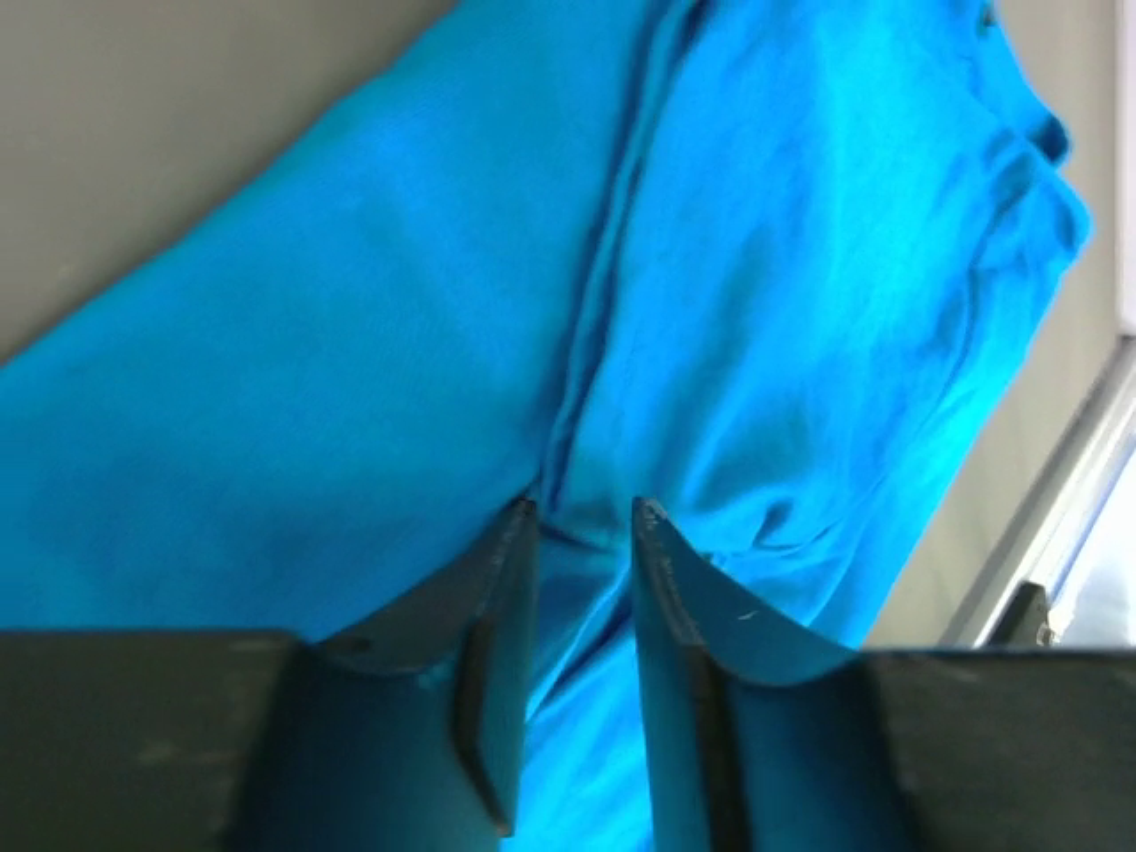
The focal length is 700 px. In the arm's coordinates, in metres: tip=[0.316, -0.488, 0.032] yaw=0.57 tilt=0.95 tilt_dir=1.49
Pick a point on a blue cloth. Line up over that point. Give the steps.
Blue cloth: pixel (723, 258)
Spot straight below the gripper: (576, 514)
Offset right in the picture ≈ 0.044 m
Offset up in the picture ≈ 0.056 m
Picture right, in the arm's axes = (cos(yaw), sin(yaw)) = (cos(0.57), sin(0.57)) = (0.842, 0.540)
Picture up, in the arm's axes = (-sin(yaw), cos(yaw)) = (-0.540, 0.842)
Move = offset right × picture right + offset up × picture up = 0.044 × (0.842, 0.540) + 0.056 × (-0.540, 0.842) = (0.007, 0.071) m
New position = tip + move = (0.316, -0.488) + (0.007, 0.071) = (0.323, -0.417) m
Distance to move = √(0.007² + 0.071²) = 0.071 m
Lined up before the move (within 0.02 m)? 0.071 ≥ 0.02, so no
